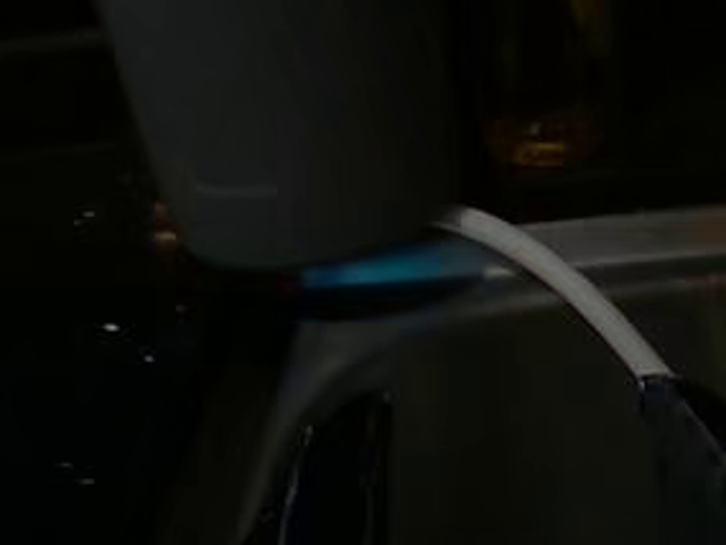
**How far is point 230,6 located from point 508,444, in cm?**
About 18.0cm.

**For point 520,505 and point 230,6, which is farther from the camera?**
Point 520,505.

**What's the depth to point 694,294, in cm?**
About 34.8cm.

**How far off is point 508,444 from whoever took this picture, in cm?**
About 37.1cm.

**Calculate the distance from point 597,194 to point 508,396. Give it in cm.**
About 7.9cm.

**For this image, determine the depth of point 597,194. Give it in cm.**
About 36.6cm.

